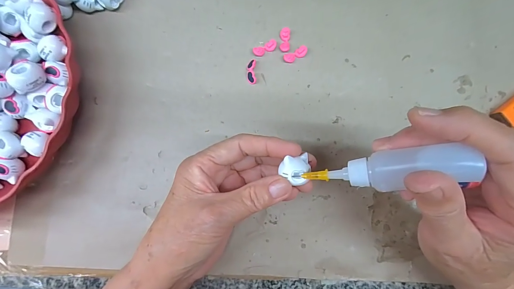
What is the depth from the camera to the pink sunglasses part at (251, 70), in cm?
24.3
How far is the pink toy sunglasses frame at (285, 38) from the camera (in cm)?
24.6
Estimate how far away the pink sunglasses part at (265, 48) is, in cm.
24.6
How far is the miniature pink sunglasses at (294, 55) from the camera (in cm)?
24.4
